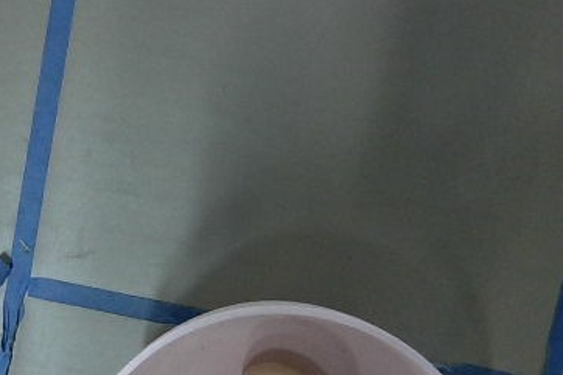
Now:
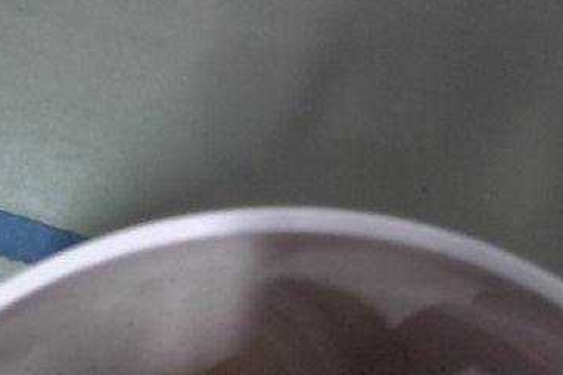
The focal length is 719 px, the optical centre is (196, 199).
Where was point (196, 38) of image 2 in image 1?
[218, 196]
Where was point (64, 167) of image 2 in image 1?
[160, 269]
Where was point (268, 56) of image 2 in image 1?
[257, 200]
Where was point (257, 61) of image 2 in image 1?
[251, 203]
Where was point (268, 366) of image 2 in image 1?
[275, 360]
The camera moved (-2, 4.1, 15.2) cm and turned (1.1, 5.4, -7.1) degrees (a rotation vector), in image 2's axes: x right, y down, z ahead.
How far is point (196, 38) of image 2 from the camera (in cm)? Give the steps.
Match in image 1: (218, 196)
Lens distortion: small
With the camera's turn undone = (218, 196) rotated by (-1.1, -5.4, 7.1) degrees = (150, 208)
Shift in y = 208 - 38 = 170 px
Pixels from centre = 208 - 199 = 9 px
Depth = (focal length × move down - pixels from centre × move ahead) / shift = (719 × 4.1 - 9 × 15.2) / 170 = (2947.9 - 136.8) / 170 = 2811.1 / 170 = 16.5 cm
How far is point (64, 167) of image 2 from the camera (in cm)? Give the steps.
Match in image 1: (160, 269)
Lens distortion: small
With the camera's turn undone = (160, 269) rotated by (-1.1, -5.4, 7.1) degrees = (82, 274)
Shift in y = 274 - 167 = 107 px
Pixels from centre = 274 - 199 = 75 px
Depth = (focal length × move down - pixels from centre × move ahead) / shift = (719 × 4.1 - 75 × 15.2) / 107 = (2947.9 - 1140) / 107 = 1807.9 / 107 = 16.9 cm
